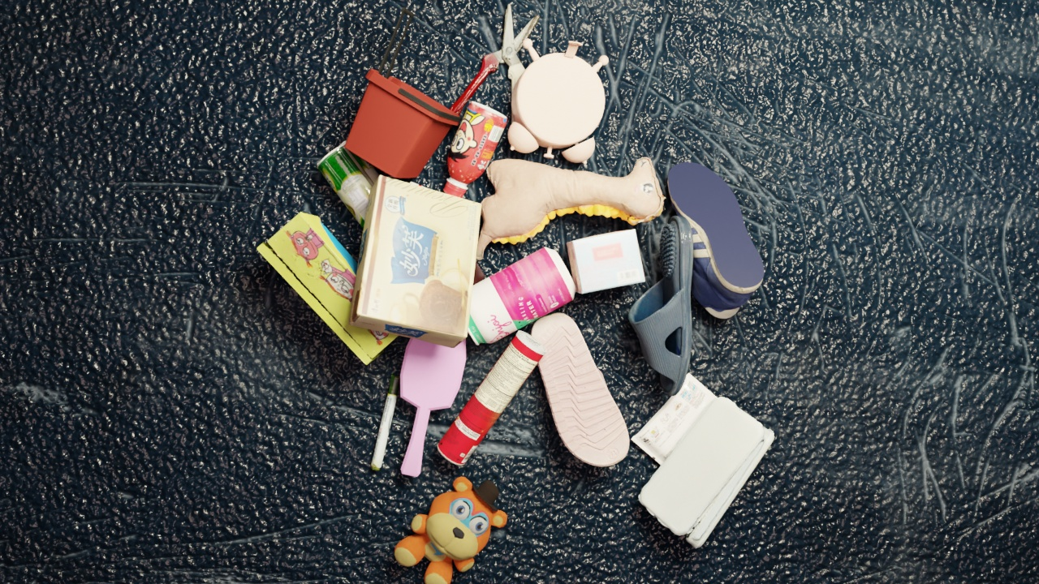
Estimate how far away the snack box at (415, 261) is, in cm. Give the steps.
Edges: (430, 188), (407, 336)
Physical size across the view ≈ 20.6 cm
Size in pixels = √((430 - 407)² + (336 - 188)²) = 150 px
Focal length ≈ 740 px
Depth = focal length · physical size / size in pixels = 740 · 20.6 / 150 = 101.6 cm
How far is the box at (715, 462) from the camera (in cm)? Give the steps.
Edges: (749, 414), (664, 526)
Physical size across the view ≈ 21.1 cm
Size in pixels = √((749 - 664)² + (526 - 414)²) = 141 px
Depth = focal length · physical size / size in pixels = 740 · 21.1 / 141 = 110.7 cm
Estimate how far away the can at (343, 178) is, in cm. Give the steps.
Edges: (318, 162), (363, 223)
Physical size across the view ≈ 11.1 cm
Size in pixels = √((363 - 318)² + (223 - 162)²) = 76 px
Depth = focal length · physical size / size in pixels = 740 · 11.1 / 76 = 108.1 cm
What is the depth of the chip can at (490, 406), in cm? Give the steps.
Edges: (534, 338), (447, 461)
Physical size across the view ≈ 22.1 cm
Size in pixels = √((534 - 447)² + (461 - 338)²) = 151 px
Depth = focal length · physical size / size in pixels = 740 · 22.1 / 151 = 108.3 cm
